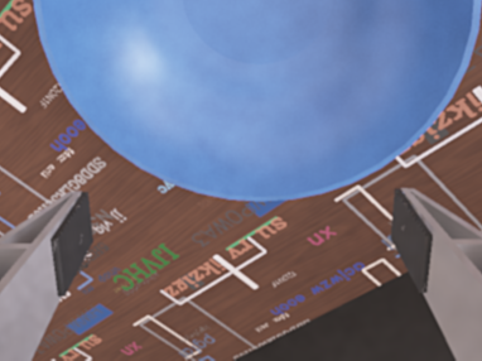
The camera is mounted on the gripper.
<question>Determine if the end effector, advanced 8.2cm along its pointing direction, would still be short of the bowl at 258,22.
[A] No [B] Yes</question>
<answer>[B] Yes</answer>
<question>Determine if the end effector, advanced 21cm along its pointing direction, would still be short of the spot at 387,54.
[A] Yes [B] No</question>
<answer>[B] No</answer>
<question>Determine if the end effector, advanced 10cm along its pointing direction, would still be short of the spot at 191,311.
[A] No [B] Yes</question>
<answer>[B] Yes</answer>
<question>Determine if the end effector, advanced 6cm along its pointing direction, would still be short of the spot at 466,0.
[A] Yes [B] No</question>
<answer>[A] Yes</answer>
<question>vertical gripper-frame offset to the spot at 191,311?
[A] down by 21cm [B] up by 21cm</question>
<answer>[A] down by 21cm</answer>
<question>Figure out whether the spot at 387,54 lies left or right of the hand.
[A] right [B] left</question>
<answer>[A] right</answer>
